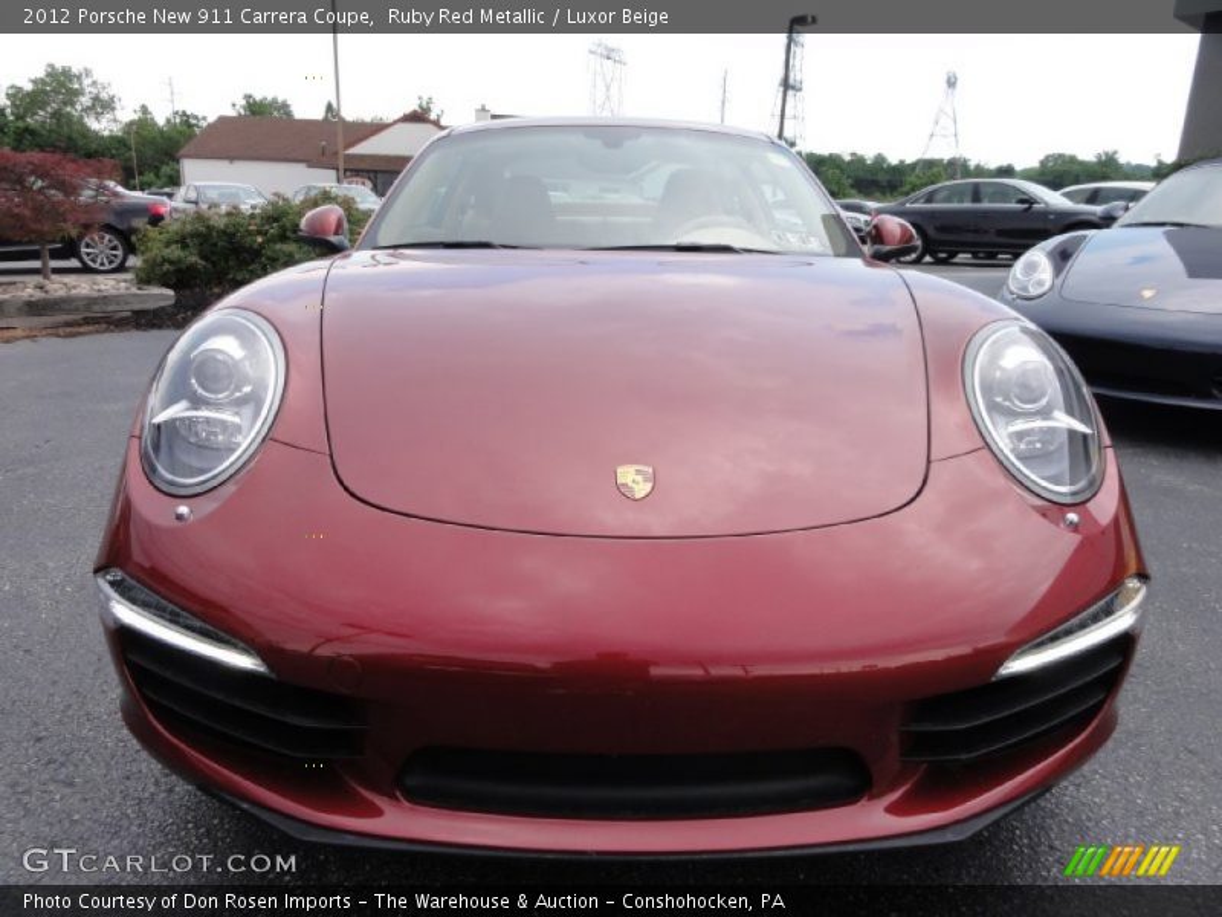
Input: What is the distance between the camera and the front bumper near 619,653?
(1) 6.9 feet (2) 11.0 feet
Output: 1
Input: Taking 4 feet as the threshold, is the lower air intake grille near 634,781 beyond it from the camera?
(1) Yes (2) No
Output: 1
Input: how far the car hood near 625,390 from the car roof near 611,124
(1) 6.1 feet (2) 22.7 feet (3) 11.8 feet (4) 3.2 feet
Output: 1
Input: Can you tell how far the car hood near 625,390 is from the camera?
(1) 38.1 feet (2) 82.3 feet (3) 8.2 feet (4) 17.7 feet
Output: 3
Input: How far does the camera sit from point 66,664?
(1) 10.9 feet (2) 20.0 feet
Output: 1
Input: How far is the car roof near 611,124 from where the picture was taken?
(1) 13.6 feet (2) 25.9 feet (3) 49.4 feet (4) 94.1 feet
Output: 1
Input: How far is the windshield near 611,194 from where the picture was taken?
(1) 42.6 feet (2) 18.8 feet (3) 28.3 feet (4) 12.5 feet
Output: 4
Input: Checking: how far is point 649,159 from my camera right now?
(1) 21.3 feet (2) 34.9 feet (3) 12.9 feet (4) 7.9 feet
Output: 3
